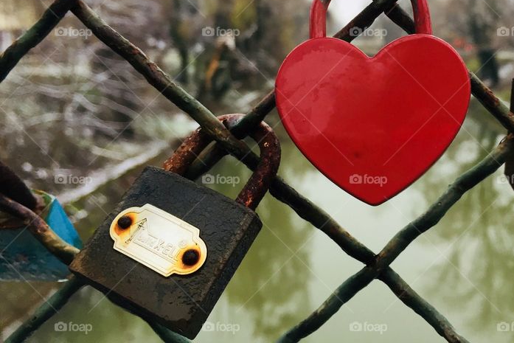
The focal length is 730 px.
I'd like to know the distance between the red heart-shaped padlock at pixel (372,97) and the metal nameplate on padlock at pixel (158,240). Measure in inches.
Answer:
2.9
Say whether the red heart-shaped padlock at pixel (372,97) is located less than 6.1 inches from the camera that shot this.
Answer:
no
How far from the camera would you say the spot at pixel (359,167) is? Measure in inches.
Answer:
8.4
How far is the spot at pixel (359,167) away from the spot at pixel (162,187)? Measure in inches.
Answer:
2.3
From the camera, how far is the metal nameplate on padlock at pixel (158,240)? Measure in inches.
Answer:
8.2
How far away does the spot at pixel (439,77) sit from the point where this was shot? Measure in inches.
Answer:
8.3
